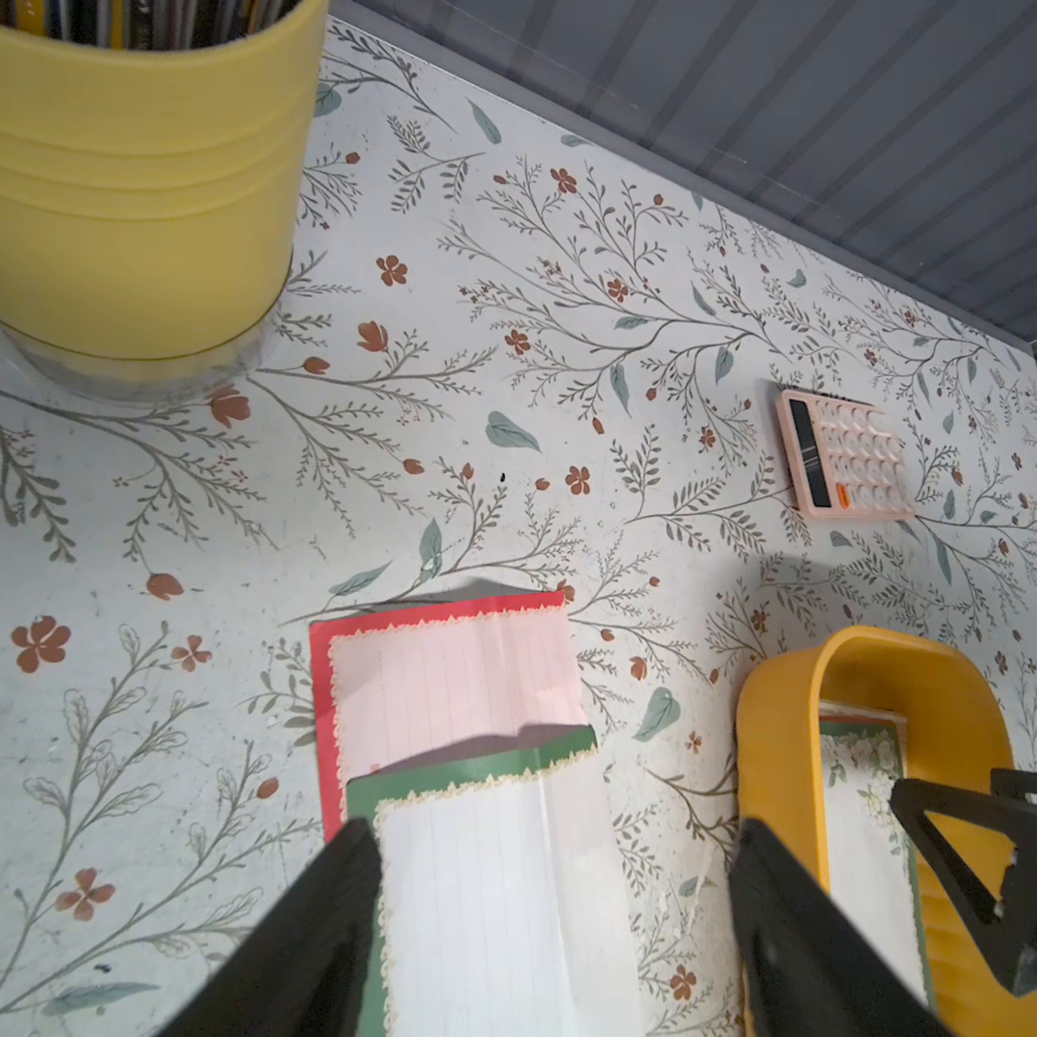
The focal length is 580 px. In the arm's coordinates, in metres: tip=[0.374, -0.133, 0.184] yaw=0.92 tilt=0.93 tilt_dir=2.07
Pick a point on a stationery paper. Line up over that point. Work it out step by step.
Stationery paper: at (428, 678)
Where the gripper would land: (355, 789)
Error right in the picture ≈ 0.026 m
Error up in the picture ≈ 0.041 m
Picture right, in the arm's axes = (cos(yaw), sin(yaw)) = (cos(0.92), sin(0.92)) = (0.606, 0.796)
Picture up, in the arm's axes = (-sin(yaw), cos(yaw)) = (-0.796, 0.606)
Move = error right × picture right + error up × picture up = 0.026 × (0.606, 0.796) + 0.041 × (-0.796, 0.606) = (-0.017, 0.046) m
New position = tip + move = (0.374, -0.133) + (-0.017, 0.046) = (0.357, -0.087) m
Length of the move = √((-0.017)² + 0.046²) = 0.049 m
Already lined up (within 0.02 m)? 0.049 ≥ 0.02, so no
